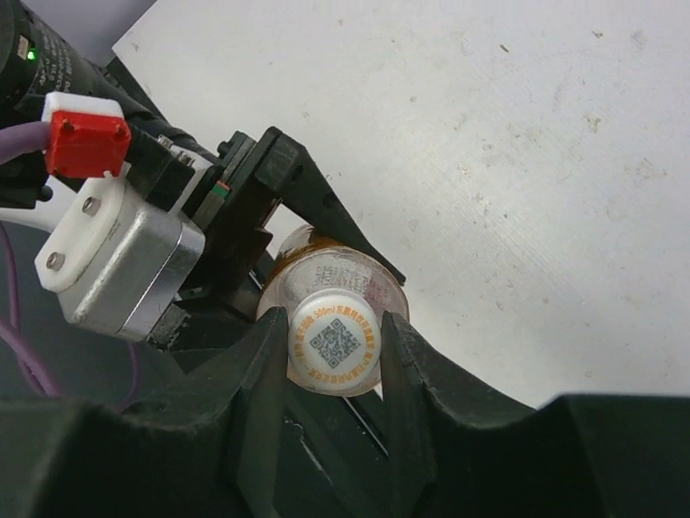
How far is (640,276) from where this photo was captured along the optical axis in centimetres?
44.7

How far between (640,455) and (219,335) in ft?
0.670

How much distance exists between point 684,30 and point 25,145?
1.899 ft

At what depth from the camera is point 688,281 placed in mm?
437

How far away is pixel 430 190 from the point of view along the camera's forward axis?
0.509 meters

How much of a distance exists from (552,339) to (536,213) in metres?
0.128

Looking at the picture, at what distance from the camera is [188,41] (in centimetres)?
61.4

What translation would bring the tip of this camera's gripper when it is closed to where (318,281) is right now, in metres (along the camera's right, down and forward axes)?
(-0.007, -0.009, 0.036)

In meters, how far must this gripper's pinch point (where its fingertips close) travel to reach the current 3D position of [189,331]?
0.081

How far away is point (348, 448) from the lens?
498mm

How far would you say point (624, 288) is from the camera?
0.450 metres

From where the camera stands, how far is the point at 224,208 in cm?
19.0

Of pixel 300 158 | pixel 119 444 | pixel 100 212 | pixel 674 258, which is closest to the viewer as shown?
pixel 119 444

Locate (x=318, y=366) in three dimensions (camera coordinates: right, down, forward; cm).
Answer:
(-0.9, 3.5, 15.1)

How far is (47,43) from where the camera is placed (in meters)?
0.173

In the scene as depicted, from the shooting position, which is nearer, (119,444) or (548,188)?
(119,444)

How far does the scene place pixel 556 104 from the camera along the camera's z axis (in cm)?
48.6

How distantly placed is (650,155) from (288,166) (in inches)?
16.73

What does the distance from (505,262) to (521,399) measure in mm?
137

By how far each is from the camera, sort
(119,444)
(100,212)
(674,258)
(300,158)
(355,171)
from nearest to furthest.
(119,444) → (100,212) → (300,158) → (674,258) → (355,171)

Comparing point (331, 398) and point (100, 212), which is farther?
point (331, 398)

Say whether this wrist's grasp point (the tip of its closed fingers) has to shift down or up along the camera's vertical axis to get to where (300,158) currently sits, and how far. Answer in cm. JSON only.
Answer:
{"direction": "up", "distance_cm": 5.9}

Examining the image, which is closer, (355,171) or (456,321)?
(456,321)

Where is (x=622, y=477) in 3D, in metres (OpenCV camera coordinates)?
(0.018, 0.014, 0.031)

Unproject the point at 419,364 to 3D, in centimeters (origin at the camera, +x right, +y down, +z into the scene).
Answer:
(1.5, 2.1, 9.6)

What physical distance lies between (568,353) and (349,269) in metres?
0.352

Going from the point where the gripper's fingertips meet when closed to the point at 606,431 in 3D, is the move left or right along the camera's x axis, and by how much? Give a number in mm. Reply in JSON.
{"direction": "right", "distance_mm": 22}
